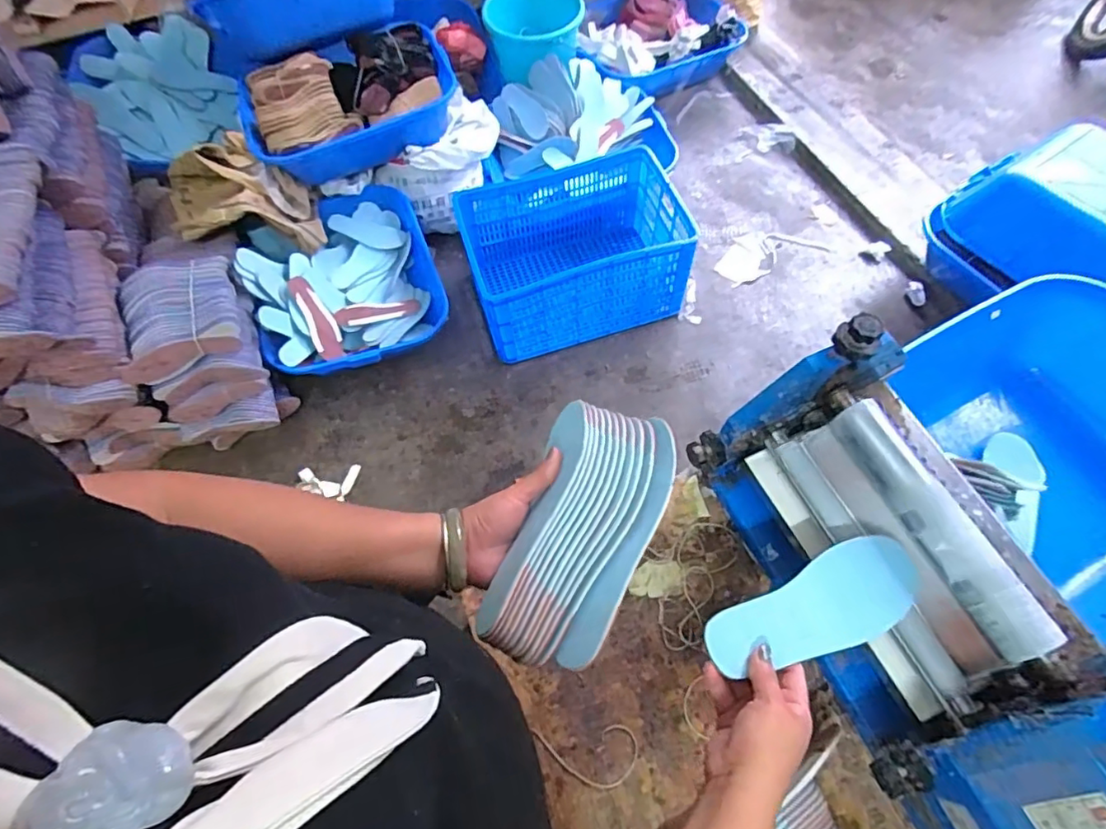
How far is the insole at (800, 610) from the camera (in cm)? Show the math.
Opposite edges: (719, 671), (911, 560)
Physical size ≈ 20.5 cm
Size in pixels = √((911 - 719)² + (671 - 560)²) = 222 px
Focal length ≈ 570 px
Depth = focal length × physical size / size in pixels = 570 × 20.5 / 222 = 52.6 cm
